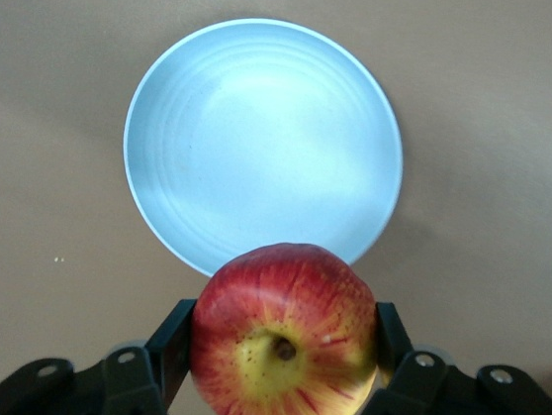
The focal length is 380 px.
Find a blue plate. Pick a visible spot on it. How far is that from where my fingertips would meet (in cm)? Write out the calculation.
Where the fingertips would meet: at (286, 330), depth: about 16.4 cm
Blue plate: at (262, 137), depth: about 28.8 cm
Ahead = object depth - fingertip depth = 28.8 - 16.4 = 12.4 cm
Right of the fingertips: about -2.6 cm
Down from the fingertips: about -9.8 cm
Total distance = sqrt(ahead^2 + right^2 + down^2) = sqrt(12.4^2 + (-2.6)^2 + (-9.8)^2) = 16.0 cm
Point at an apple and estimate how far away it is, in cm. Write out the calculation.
Position in the image: (284, 320)
Edge pixels: (192, 331), (375, 331)
Apparent span = 375 - 192 = 183 px
True span: about 6.4 cm
Distance from the camera = focal length * true span / apparent span = 380 * 6.4 / 183 = 13.3 cm
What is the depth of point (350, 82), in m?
0.26
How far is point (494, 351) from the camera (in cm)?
34.6
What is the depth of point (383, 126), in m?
0.26
